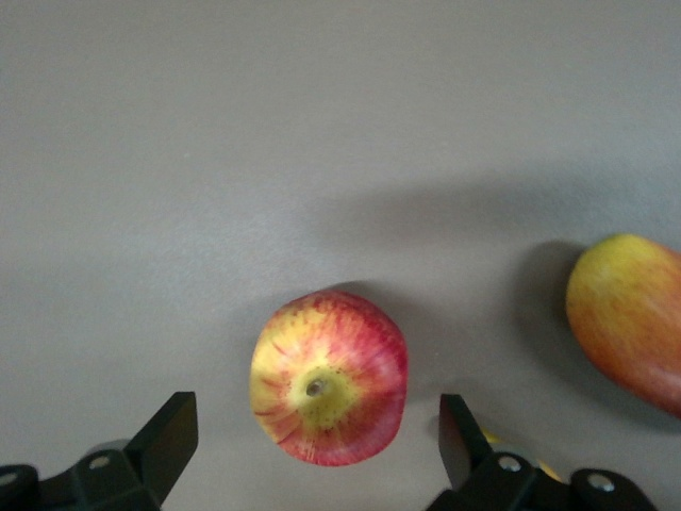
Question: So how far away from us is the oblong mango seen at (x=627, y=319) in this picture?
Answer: Approx. 0.162 meters

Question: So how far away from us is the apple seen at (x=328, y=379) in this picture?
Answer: Approx. 0.164 meters

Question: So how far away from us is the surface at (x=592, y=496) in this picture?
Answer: Approx. 0.091 meters

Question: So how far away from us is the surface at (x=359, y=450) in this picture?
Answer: Approx. 0.159 meters

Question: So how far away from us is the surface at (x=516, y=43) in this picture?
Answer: Approx. 0.202 meters

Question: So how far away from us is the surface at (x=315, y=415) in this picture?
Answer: Approx. 0.162 meters

